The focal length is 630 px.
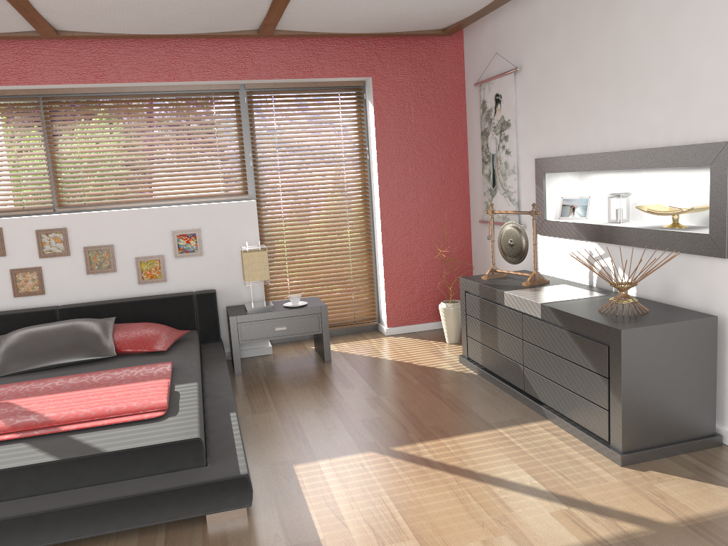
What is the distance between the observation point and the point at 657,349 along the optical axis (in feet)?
9.01

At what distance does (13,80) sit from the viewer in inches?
171

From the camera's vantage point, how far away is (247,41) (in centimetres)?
471

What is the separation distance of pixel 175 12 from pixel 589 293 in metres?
2.82

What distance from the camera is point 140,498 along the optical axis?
2.39 m

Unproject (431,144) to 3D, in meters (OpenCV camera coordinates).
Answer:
(0.55, -1.06, 5.19)

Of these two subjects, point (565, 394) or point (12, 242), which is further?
point (12, 242)

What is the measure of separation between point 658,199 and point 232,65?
3101mm

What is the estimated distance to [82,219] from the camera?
4.48 metres

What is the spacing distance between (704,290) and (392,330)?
2734mm

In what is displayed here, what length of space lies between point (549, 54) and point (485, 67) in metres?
0.91

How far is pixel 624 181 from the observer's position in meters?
3.79

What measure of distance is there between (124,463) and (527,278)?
266cm

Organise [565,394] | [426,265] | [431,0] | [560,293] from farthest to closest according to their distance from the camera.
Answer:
[426,265] > [431,0] > [560,293] > [565,394]

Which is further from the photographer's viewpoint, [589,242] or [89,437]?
[589,242]

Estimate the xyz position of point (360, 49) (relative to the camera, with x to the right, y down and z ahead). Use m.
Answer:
(-0.03, -1.75, 4.94)

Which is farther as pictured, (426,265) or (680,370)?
(426,265)

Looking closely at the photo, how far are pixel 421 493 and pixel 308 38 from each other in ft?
11.7

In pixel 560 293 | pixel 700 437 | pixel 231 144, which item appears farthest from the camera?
pixel 231 144

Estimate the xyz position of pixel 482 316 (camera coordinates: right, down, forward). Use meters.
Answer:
(0.75, 0.28, 4.01)

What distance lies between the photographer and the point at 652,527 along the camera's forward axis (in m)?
2.28

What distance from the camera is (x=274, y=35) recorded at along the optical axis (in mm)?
4512

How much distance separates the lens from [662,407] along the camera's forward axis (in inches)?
110
